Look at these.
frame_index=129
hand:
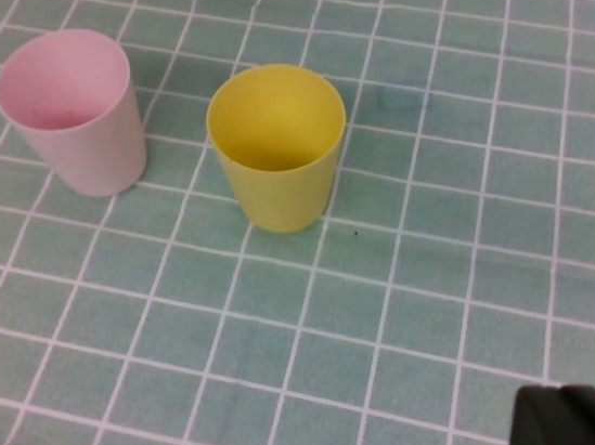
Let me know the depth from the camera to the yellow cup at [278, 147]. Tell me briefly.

Depth: 44 centimeters.

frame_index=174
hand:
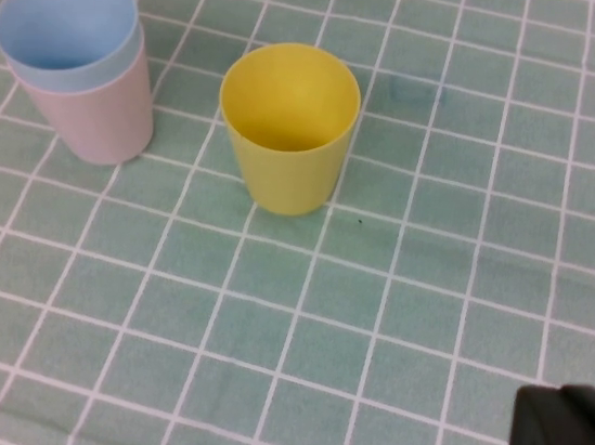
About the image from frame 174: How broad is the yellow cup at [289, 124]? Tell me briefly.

Close to 7 centimeters.

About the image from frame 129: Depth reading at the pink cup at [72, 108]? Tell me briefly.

Somewhere near 44 centimeters.

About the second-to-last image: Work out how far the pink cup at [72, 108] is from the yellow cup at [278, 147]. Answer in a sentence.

That's roughly 14 centimeters.

